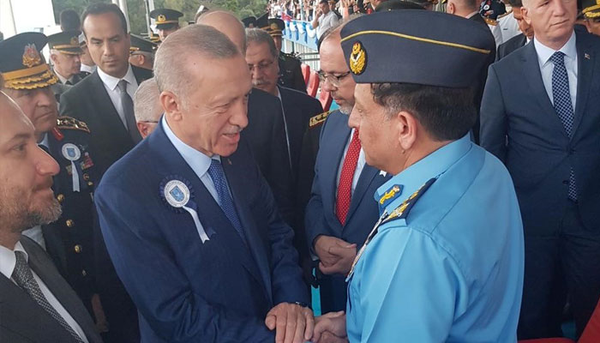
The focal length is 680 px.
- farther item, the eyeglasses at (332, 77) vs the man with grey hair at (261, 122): man with grey hair
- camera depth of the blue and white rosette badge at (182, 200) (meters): 1.44
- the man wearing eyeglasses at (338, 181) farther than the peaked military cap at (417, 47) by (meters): 0.58
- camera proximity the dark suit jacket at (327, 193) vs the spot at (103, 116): dark suit jacket at (327, 193)
